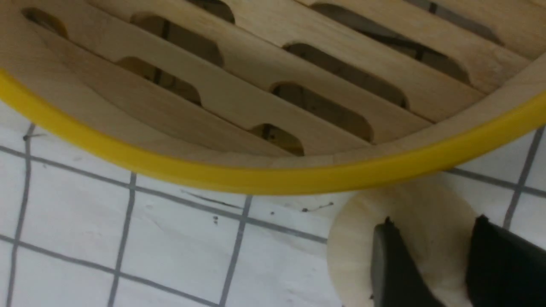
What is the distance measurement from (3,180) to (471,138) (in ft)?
0.700

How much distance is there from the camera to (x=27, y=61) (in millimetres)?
123

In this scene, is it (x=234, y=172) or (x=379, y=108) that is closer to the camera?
(x=234, y=172)

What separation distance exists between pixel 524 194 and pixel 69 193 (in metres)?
0.197

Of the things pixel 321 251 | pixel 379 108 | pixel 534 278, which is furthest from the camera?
pixel 321 251

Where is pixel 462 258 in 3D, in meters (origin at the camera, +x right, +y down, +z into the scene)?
(0.059, 0.032, 0.127)

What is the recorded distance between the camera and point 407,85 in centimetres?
12.0

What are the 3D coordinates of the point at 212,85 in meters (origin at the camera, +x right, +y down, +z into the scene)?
(-0.023, -0.025, 0.131)

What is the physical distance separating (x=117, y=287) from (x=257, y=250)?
74 mm

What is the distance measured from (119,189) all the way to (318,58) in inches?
4.35

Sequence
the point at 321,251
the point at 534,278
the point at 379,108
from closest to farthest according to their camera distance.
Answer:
the point at 534,278
the point at 379,108
the point at 321,251

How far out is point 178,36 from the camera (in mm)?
141

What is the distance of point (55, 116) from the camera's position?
4.20 inches

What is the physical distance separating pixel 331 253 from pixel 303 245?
0.020m

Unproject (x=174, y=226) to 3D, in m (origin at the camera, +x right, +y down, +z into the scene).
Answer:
(-0.049, 0.030, 0.177)

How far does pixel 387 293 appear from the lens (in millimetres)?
83

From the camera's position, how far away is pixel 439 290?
4.93 inches

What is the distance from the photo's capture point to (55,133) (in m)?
0.107

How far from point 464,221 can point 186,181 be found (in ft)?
0.298

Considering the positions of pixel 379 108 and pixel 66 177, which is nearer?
pixel 379 108

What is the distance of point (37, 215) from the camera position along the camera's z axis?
0.635 feet

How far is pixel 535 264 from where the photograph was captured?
86mm

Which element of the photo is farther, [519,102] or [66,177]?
[66,177]
